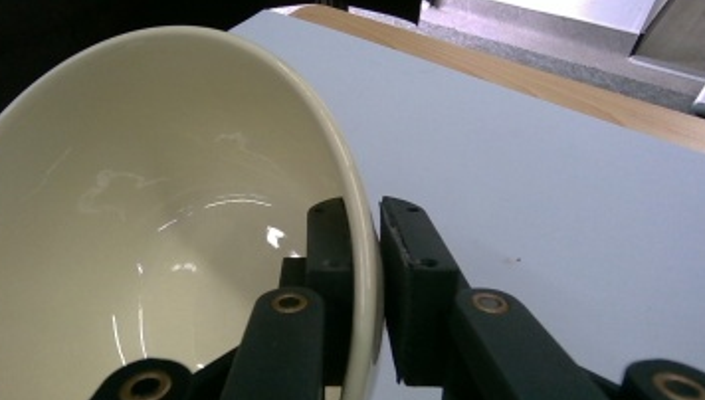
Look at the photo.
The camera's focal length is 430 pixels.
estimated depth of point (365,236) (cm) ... 8
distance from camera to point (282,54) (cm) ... 40
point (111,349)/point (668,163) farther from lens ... point (668,163)
